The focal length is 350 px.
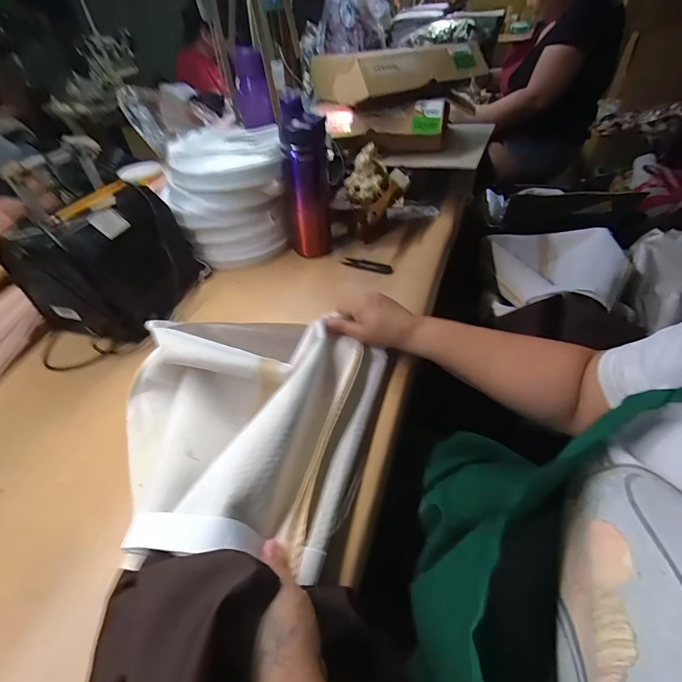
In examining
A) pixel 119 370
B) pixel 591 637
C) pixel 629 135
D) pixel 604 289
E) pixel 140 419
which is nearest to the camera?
pixel 591 637

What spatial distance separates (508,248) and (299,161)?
22.94 inches

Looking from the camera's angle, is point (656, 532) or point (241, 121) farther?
point (241, 121)

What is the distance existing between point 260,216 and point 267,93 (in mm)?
268

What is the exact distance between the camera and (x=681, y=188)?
166.4 cm

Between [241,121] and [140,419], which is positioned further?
[241,121]

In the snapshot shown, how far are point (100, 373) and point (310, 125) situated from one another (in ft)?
1.42

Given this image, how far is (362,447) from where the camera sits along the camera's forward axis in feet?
1.14

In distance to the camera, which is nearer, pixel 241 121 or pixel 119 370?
pixel 119 370

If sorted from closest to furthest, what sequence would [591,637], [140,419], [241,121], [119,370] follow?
[591,637] < [140,419] < [119,370] < [241,121]

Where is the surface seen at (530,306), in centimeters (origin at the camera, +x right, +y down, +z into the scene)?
(36.8, -6.7, 67.3)

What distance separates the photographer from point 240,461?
288mm

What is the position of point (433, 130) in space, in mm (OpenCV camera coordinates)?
(169, -388, 637)

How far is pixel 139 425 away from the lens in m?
0.38

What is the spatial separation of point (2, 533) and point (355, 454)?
1.120 feet

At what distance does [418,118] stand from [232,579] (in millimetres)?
704

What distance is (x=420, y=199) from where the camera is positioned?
29.37 inches

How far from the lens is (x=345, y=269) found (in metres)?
0.60

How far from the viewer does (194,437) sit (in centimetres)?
33.1

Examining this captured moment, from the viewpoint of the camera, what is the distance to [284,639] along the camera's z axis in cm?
20.3

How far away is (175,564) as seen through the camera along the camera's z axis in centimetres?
23.5

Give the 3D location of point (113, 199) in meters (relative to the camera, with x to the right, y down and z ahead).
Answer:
(-0.305, -0.190, 0.464)

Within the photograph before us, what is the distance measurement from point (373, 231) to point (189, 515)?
1.817 ft
